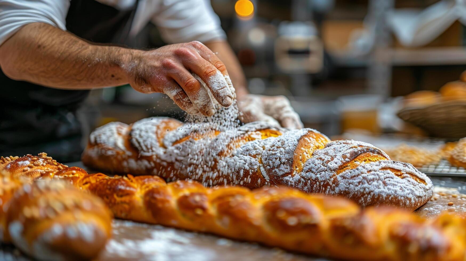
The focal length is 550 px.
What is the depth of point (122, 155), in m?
0.81
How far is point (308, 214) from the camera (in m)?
0.50
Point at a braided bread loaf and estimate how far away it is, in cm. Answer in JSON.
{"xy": [258, 159], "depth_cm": 70.5}
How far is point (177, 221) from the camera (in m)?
0.56
